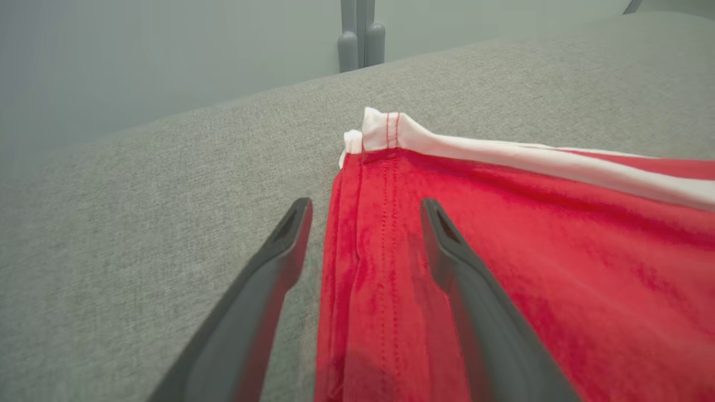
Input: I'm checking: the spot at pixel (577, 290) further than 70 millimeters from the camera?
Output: Yep.
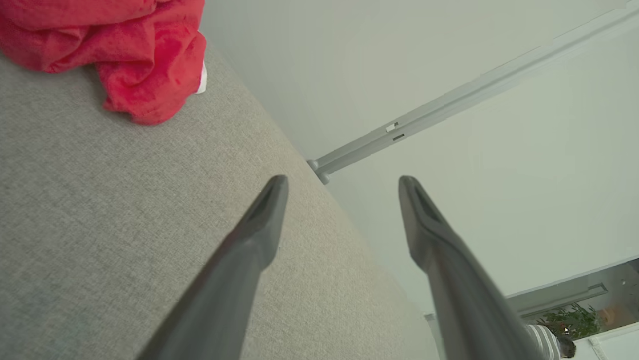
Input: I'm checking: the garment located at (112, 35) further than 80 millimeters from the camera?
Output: Yep.
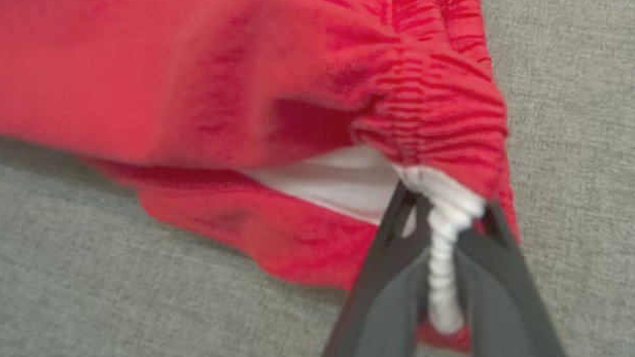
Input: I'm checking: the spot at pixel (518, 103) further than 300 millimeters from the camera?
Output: Nope.
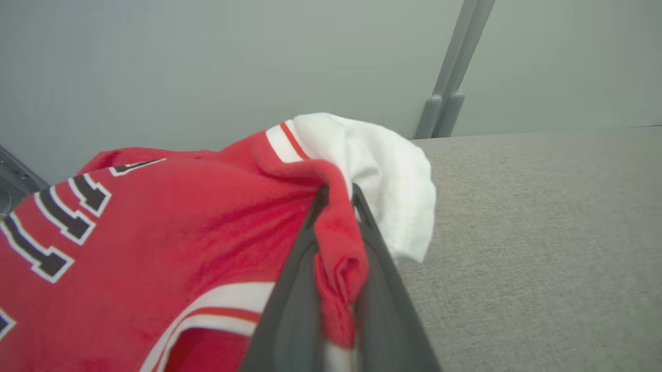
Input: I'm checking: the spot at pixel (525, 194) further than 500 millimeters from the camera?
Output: Nope.
